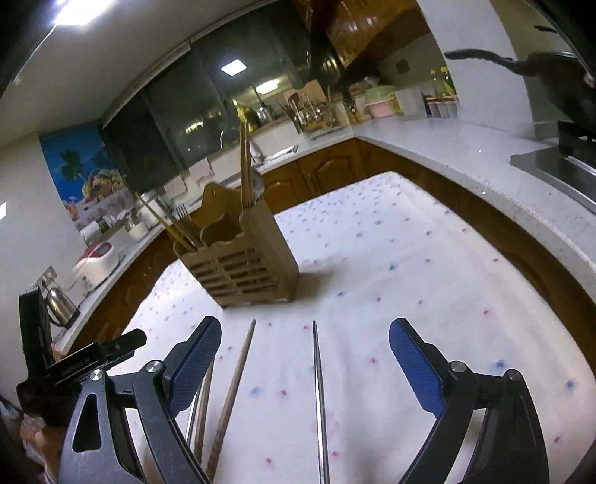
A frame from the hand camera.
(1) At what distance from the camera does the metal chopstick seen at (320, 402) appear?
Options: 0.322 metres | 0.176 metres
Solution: 0.176 metres
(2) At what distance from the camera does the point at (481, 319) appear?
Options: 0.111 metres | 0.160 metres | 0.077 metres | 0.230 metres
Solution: 0.160 metres
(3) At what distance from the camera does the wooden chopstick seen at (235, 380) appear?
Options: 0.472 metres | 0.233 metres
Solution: 0.233 metres
